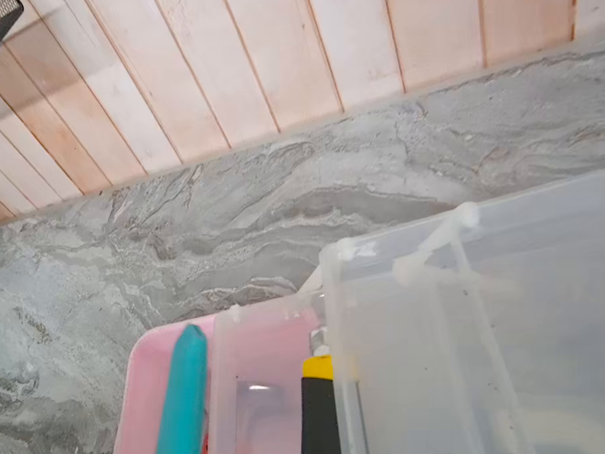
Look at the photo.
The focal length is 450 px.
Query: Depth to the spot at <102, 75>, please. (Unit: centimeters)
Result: 54.2 cm
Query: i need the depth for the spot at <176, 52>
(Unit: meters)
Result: 0.523 m
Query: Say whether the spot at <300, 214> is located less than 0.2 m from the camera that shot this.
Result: no
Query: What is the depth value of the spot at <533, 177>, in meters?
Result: 0.415 m
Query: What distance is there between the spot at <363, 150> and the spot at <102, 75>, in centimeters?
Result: 33.1 cm
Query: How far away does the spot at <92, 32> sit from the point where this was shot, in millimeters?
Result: 504 mm
